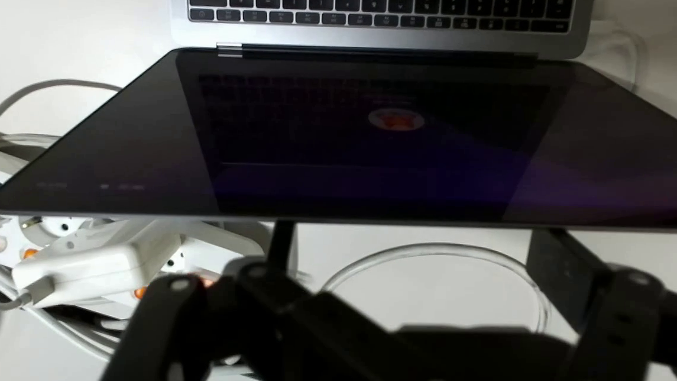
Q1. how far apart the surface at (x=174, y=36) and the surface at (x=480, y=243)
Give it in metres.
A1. Just about 0.293 metres.

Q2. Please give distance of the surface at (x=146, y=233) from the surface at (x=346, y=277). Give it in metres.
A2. About 0.173 metres.

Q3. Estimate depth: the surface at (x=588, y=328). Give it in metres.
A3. Its depth is about 0.089 metres.

